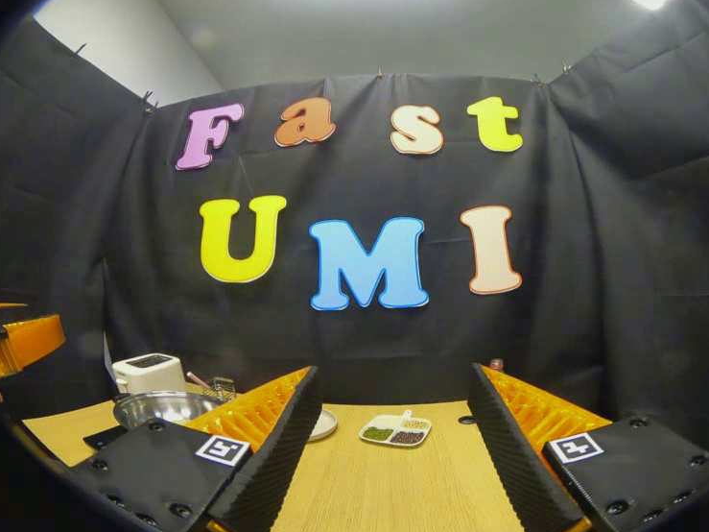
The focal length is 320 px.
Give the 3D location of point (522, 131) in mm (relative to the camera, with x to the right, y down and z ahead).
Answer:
(622, -572, 928)

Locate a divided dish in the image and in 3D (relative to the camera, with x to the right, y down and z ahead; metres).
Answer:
(396, 431), at (0.089, 0.468, 0.659)

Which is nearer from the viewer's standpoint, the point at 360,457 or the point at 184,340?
the point at 360,457

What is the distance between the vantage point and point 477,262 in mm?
895

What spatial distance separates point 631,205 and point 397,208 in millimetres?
742

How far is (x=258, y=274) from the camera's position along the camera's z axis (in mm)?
983

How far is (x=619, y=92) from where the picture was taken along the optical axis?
1.801 ft

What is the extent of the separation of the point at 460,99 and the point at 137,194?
1.399 meters

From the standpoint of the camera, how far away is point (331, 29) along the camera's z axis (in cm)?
158.8

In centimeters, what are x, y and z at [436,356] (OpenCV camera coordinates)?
(24.2, 32.0, 88.7)

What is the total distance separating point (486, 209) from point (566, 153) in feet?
1.358

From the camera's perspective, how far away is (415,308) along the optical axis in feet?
2.993

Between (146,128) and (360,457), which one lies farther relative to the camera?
(146,128)

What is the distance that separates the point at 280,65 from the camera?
196.0 centimetres

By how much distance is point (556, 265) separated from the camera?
0.819 m

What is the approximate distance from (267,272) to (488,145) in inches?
35.93

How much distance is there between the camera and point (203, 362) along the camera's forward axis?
97.2 cm

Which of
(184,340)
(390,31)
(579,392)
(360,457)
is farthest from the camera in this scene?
(390,31)
